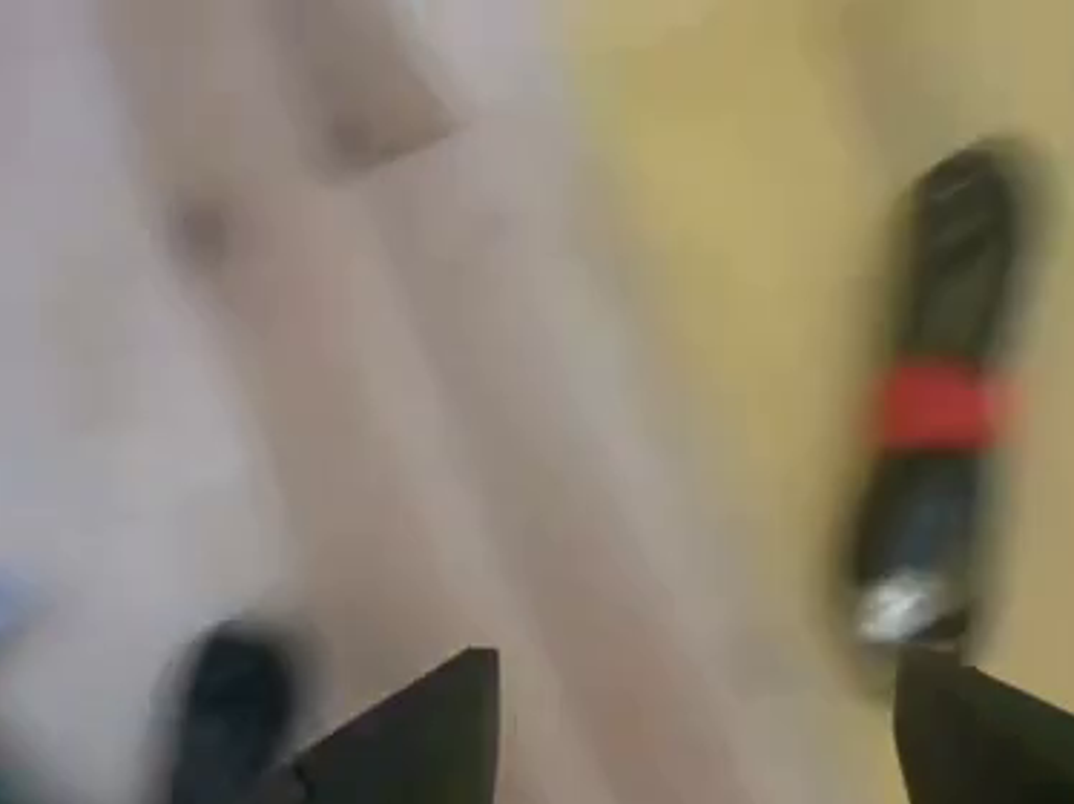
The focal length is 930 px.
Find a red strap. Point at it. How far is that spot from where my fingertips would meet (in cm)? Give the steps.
Where the fingertips would meet: pixel (704, 684), depth ~ 10.9 cm
Red strap: pixel (943, 406), depth ~ 21.1 cm
Forward = object depth - fingertip depth = 21.1 - 10.9 = 10.2 cm
Right of the fingertips ~ 6.4 cm
Down from the fingertips ~ -4.6 cm
Distance = sqrt(forward**2 + right**2 + down**2) = sqrt(10.2**2 + 6.4**2 + (-4.6)**2) = 12.9 cm
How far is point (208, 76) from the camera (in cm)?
24.3
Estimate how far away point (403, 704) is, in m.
0.088
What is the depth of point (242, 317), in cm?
24.0
